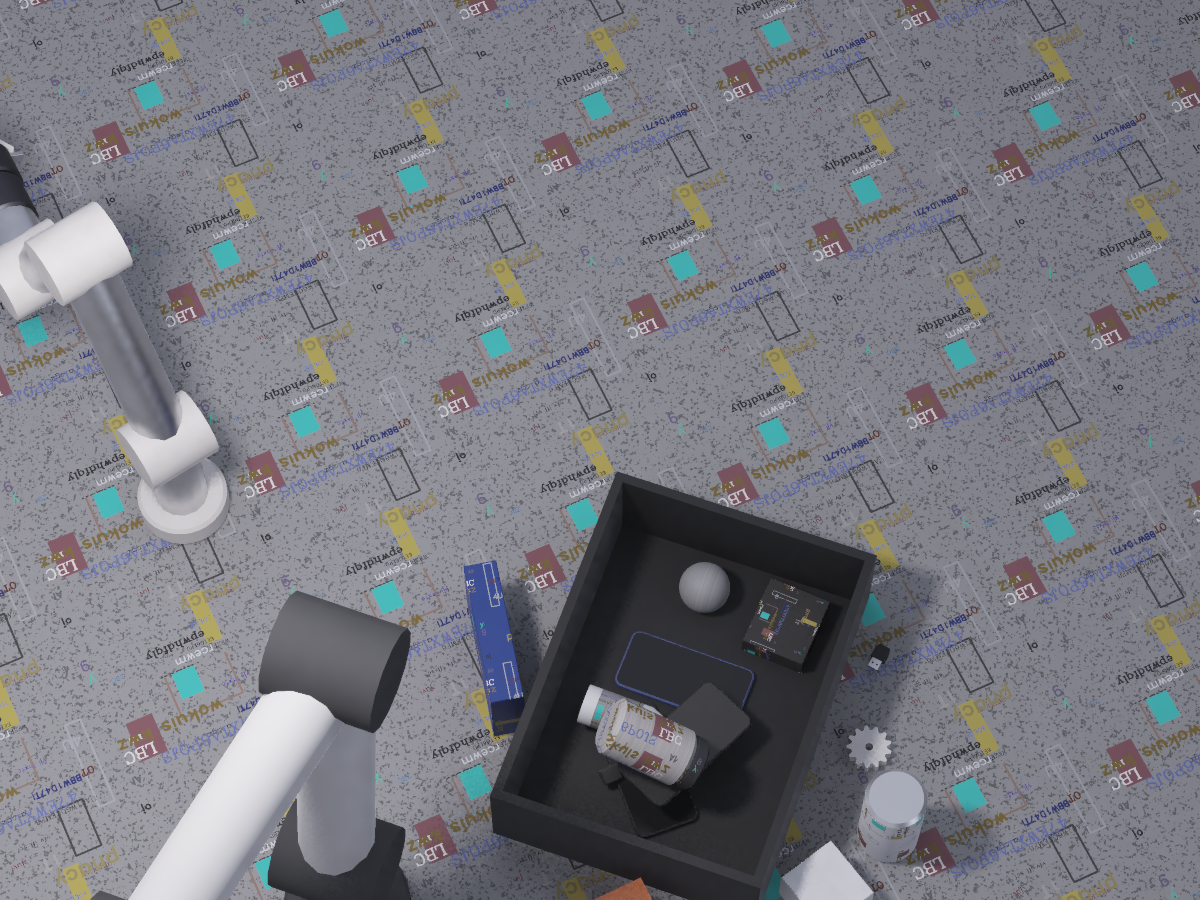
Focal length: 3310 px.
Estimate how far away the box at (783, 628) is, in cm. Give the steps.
True size ≈ 8.8 cm
Endpoints: (770, 660), (801, 590)
Size in pixels = √((801 - 770)² + (660 - 590)²) = 77 px
Distance = focal length × true size / size in pixels = 3310 × 8.8 / 77 = 378.3 cm
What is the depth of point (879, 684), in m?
3.657
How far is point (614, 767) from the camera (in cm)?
358.8
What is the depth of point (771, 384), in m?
3.815
